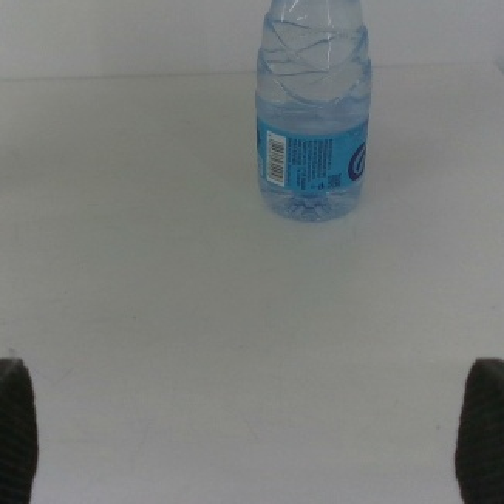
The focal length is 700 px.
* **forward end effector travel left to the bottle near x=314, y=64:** 0.27 meters.
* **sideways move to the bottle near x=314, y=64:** Right: 0.05 meters.
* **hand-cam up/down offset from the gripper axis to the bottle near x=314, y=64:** Up: 0.02 meters.
